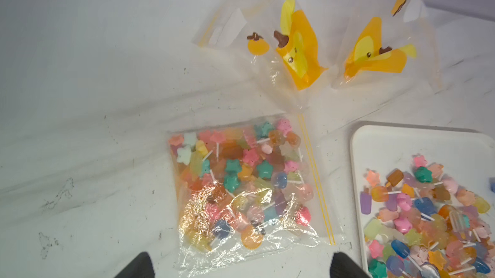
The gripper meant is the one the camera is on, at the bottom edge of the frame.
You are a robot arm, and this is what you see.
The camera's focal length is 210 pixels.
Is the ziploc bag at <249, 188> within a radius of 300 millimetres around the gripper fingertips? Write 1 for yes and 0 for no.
1
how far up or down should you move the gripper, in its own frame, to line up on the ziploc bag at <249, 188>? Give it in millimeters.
Move the gripper 89 millimetres down.
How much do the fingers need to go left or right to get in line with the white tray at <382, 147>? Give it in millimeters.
Probably 215 millimetres to the right.
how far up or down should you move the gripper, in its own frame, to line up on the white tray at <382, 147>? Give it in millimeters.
Shift 68 millimetres down.
